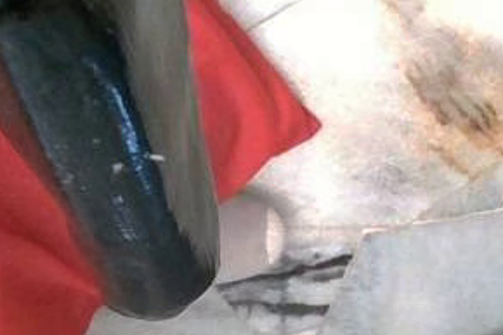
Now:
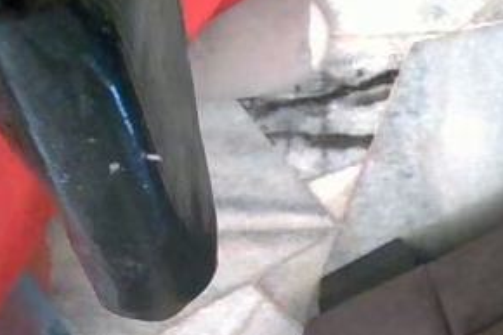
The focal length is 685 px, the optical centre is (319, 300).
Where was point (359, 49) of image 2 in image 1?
[316, 237]
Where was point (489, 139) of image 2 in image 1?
[438, 310]
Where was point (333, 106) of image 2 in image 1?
[292, 282]
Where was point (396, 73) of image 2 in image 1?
[350, 257]
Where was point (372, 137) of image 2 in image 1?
[327, 307]
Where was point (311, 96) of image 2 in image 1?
[271, 273]
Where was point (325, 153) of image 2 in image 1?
[284, 319]
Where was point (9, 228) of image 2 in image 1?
out of view
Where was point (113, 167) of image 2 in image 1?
on the gripper
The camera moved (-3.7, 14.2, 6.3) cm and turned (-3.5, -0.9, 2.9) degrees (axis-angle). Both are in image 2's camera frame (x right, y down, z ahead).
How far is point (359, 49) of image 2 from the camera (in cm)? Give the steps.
Same point in image 1: (316, 237)
Lens distortion: small
Without the rotation = (316, 237) rotated by (3.5, 0.9, -2.9) degrees = (323, 194)
Parallax in y = 194 - 49 = 145 px
Pixels from centre = 194 - 300 = -106 px
Depth = (focal length * move down - pixels from centre * move ahead) / parallax = (685 * 14.2 - (-106) * 6.3) / 145 = (9727 - (-667.8)) / 145 = 10394.8 / 145 = 71.7 cm
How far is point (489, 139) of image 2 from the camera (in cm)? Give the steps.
Same point in image 1: (438, 310)
Lens distortion: small
Without the rotation = (438, 310) rotated by (3.5, 0.9, -2.9) degrees = (449, 262)
Parallax in y = 262 - 139 = 123 px
Pixels from centre = 262 - 300 = -38 px
Depth = (focal length * move down - pixels from centre * move ahead) / parallax = (685 * 14.2 - (-38) * 6.3) / 123 = (9727 - (-239.4)) / 123 = 9966.4 / 123 = 81.0 cm
